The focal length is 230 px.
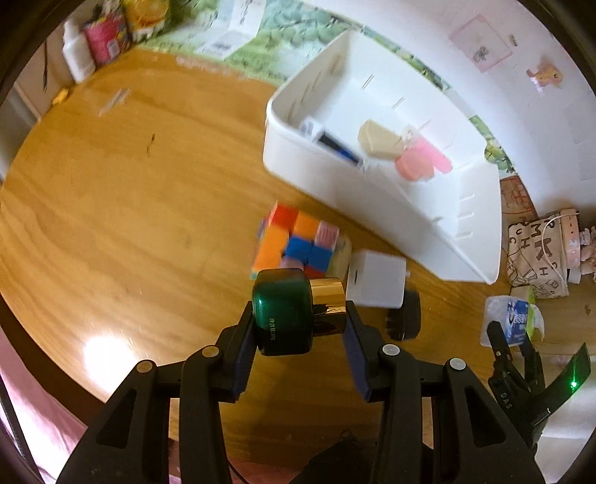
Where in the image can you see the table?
(101, 344)

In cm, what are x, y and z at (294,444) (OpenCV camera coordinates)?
(-0.5, 22.3, 19.0)

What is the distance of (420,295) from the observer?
0.263m

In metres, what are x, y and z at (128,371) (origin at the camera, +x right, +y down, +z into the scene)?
(-0.168, 0.120, 0.155)

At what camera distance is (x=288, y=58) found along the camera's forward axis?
260 mm

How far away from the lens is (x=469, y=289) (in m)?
0.301

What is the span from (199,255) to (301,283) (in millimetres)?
133

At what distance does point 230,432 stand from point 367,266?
0.735ft

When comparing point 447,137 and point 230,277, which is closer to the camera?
point 230,277

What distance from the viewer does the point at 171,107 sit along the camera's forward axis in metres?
0.203

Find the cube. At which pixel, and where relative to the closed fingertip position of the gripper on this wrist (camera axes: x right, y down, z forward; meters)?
(298, 242), offset (0.000, -0.039, 0.036)

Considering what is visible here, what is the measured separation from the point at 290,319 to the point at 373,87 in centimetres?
35.7

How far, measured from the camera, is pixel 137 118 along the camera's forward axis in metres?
0.188

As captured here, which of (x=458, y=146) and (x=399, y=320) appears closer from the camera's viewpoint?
(x=399, y=320)

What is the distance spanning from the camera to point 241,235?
0.209m

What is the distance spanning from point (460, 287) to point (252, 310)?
13.33 inches

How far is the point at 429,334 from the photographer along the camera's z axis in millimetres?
261

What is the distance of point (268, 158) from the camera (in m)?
0.198

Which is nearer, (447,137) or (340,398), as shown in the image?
(340,398)
